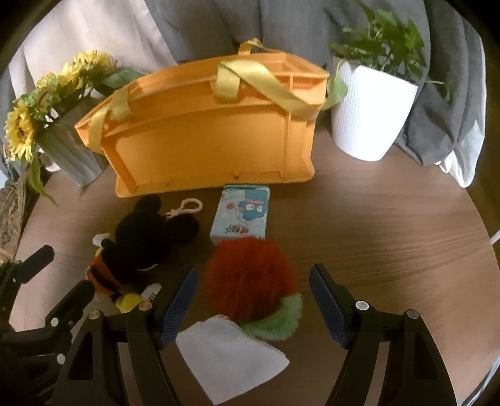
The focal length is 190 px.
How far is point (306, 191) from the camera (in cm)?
23.8
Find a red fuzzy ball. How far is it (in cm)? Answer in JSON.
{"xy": [250, 275], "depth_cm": 12.6}
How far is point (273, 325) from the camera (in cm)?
10.7
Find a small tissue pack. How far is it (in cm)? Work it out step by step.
Position in the image: (242, 215)
Edges: (215, 213), (267, 216)
Apparent size = sqrt((267 - 215)**2 + (216 - 213)**2) = 52 px
True size ~ 5.2 cm
Distance from the camera = focal length * true size / apparent size = 190 * 5.2 / 52 = 19.0 cm
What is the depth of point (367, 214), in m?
0.213
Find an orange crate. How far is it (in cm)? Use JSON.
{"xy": [203, 144], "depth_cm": 19.9}
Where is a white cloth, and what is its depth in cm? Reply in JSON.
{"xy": [231, 359], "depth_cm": 12.6}
